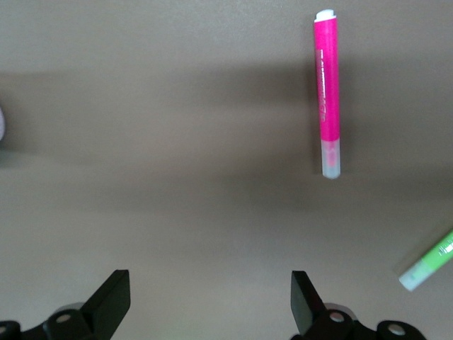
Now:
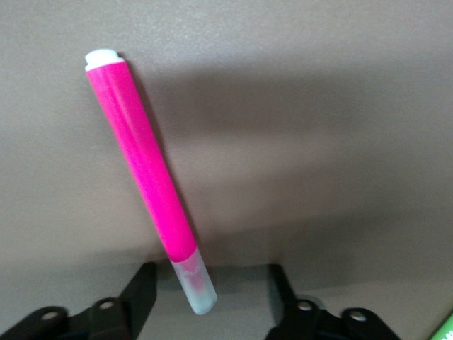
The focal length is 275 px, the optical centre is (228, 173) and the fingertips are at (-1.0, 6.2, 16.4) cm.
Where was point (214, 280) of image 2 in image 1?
[341, 163]
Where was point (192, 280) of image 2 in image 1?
[331, 157]
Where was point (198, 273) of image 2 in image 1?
[335, 153]
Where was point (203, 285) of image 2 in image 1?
[335, 162]
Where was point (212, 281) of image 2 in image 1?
[340, 162]
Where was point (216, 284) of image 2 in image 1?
[341, 164]
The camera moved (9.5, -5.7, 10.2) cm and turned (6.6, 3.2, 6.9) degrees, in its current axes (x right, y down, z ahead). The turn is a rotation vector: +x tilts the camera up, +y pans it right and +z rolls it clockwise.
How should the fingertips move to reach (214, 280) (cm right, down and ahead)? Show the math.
Same point in image 1: (341, 163)
Lens distortion: small
With the camera's turn undone = (341, 163) rotated by (-6.6, -3.2, -6.9) degrees = (323, 182)
Parallax in x = 323 - 214 = 109 px
Pixels from centre = 323 - 228 = 95 px
Depth = (focal length * move right - pixels from centre * move ahead) / parallax = (275 * 9.5 - 95 * 10.2) / 109 = (2612.5 - 969) / 109 = 1643.5 / 109 = 15.1 cm
Right of the camera = (x - centre x) * depth / focal length = (214 - 228) * 15.1 / 275 = -0.8 cm
Down from the camera = (y - centre y) * depth / focal length = (280 - 173) * 15.1 / 275 = 5.9 cm
From the fingertips = (right, down, depth) - fingertips = (-0.8, 5.9, 15.1) - (-1.0, 6.2, 16.4) = (0.2, -0.3, -1.3) cm
Is that point where the fingertips would close? yes
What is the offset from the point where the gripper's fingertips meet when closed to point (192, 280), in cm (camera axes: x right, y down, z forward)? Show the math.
Same point in image 1: (331, 157)
Lens distortion: small
With the camera's turn undone = (331, 157) rotated by (-6.6, -3.2, -6.9) degrees = (313, 178)
Parallax in x = 313 - 192 = 121 px
Pixels from centre = 313 - 228 = 85 px
Depth = (focal length * move right - pixels from centre * move ahead) / parallax = (275 * 9.5 - 85 * 10.2) / 121 = (2612.5 - 867) / 121 = 1745.5 / 121 = 14.4 cm
Right of the camera = (x - centre x) * depth / focal length = (192 - 228) * 14.4 / 275 = -1.9 cm
Down from the camera = (y - centre y) * depth / focal length = (280 - 173) * 14.4 / 275 = 5.6 cm
From the fingertips = (right, down, depth) - fingertips = (-1.9, 5.6, 14.4) - (-1.0, 6.2, 16.4) = (-0.9, -0.6, -2.0) cm
Is that point where the fingertips would close? yes
